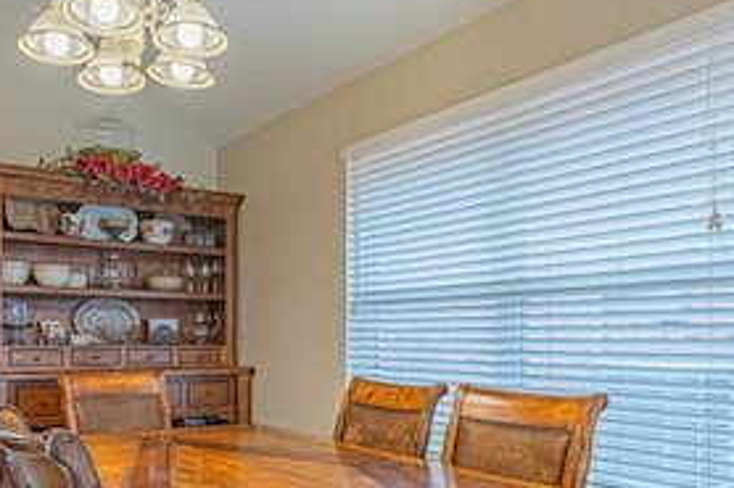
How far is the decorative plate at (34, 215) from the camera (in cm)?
375.0
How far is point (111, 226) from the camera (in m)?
4.00
